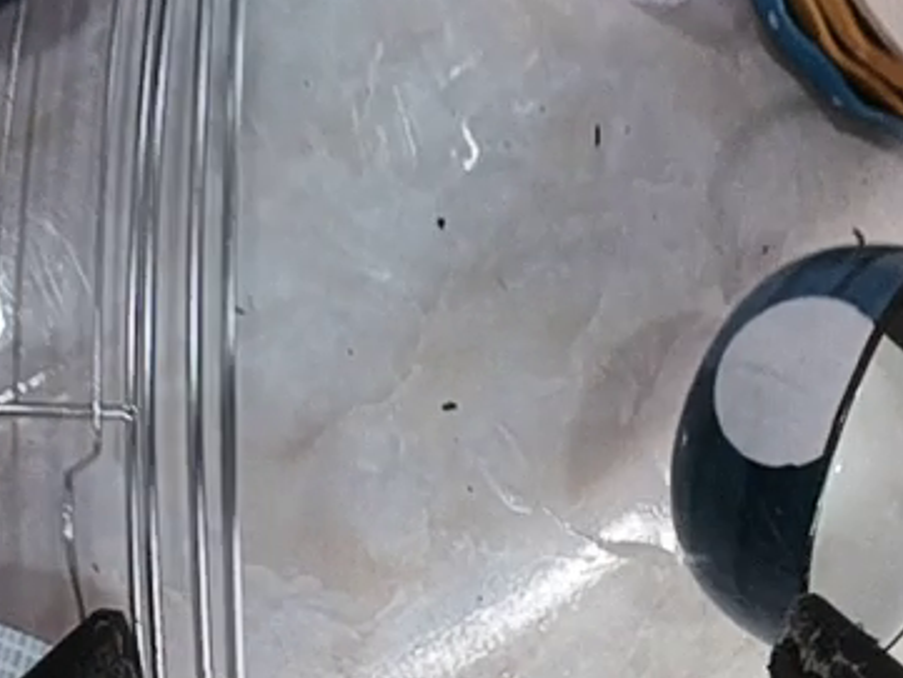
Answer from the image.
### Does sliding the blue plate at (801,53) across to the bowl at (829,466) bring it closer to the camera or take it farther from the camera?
closer

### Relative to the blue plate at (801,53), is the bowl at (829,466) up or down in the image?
down

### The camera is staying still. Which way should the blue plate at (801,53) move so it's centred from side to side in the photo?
left

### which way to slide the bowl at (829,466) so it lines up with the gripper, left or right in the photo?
left

